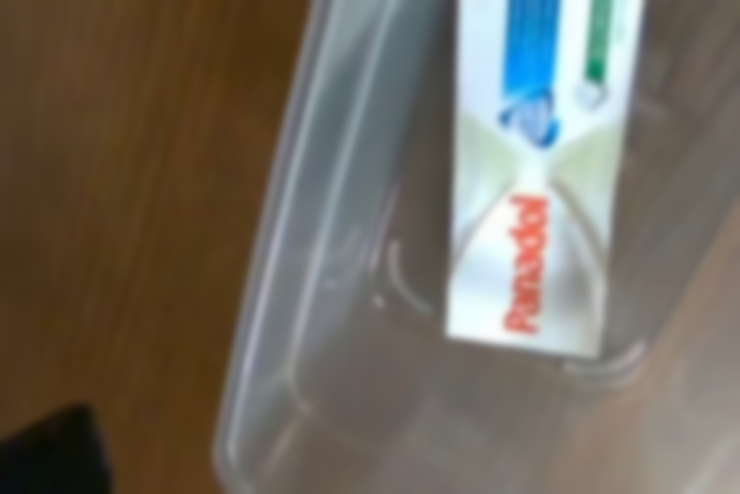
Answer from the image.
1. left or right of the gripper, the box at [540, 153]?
Right
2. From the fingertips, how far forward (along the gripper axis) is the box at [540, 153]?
12.3 cm
